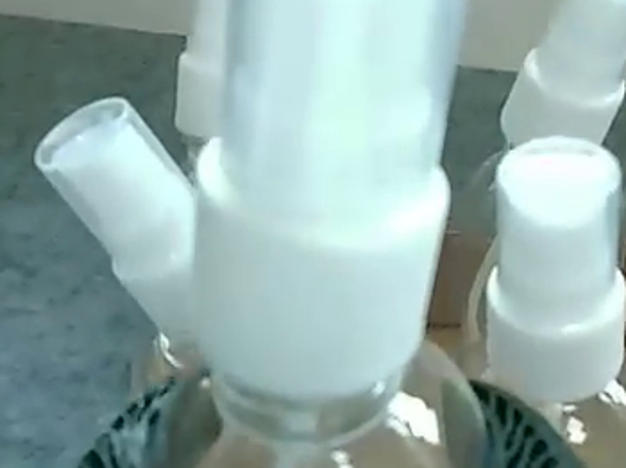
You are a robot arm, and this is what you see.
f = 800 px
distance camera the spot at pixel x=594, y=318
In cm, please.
approx. 12.3 cm

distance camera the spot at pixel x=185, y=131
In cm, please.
approx. 19.5 cm

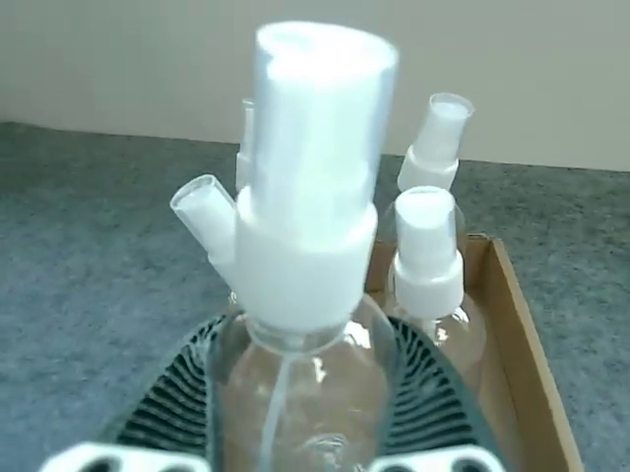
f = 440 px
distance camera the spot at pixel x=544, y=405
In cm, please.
approx. 18.7 cm

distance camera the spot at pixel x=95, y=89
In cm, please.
approx. 52.4 cm

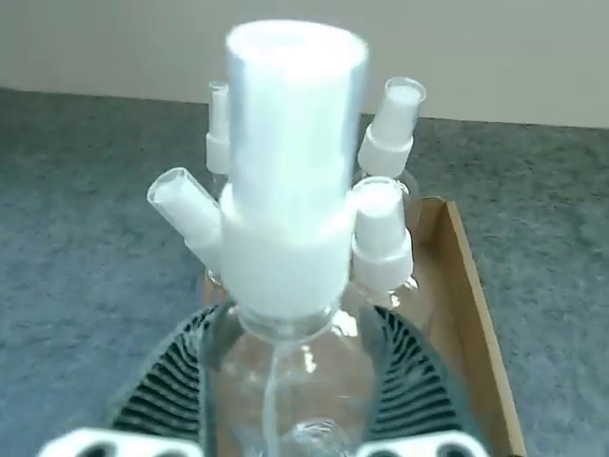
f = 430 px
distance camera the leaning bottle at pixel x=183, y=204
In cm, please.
approx. 15.8 cm

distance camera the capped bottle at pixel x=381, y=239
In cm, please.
approx. 14.8 cm

